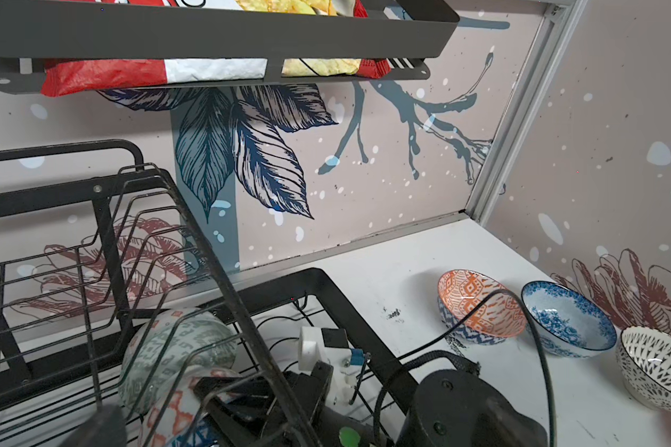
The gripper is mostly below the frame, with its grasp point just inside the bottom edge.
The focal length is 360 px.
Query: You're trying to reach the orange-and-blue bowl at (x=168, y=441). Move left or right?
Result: left
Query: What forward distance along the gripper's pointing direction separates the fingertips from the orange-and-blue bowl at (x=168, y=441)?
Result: about 104 mm
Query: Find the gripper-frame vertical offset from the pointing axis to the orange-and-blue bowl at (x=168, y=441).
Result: down: 167 mm
